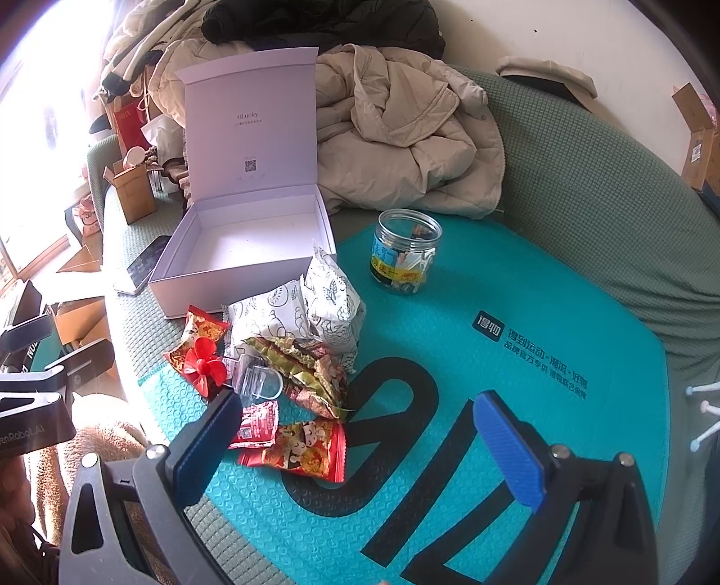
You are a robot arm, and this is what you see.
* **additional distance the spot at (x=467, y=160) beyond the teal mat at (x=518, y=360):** 0.146 m.
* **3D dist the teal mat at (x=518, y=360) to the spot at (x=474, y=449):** 0.125 m.
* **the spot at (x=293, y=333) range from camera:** 0.229 m.
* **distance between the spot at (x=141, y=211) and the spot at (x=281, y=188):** 0.362 m.
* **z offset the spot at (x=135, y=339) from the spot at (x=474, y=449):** 0.051 m.
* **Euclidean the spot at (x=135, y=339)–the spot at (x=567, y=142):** 0.756 m.
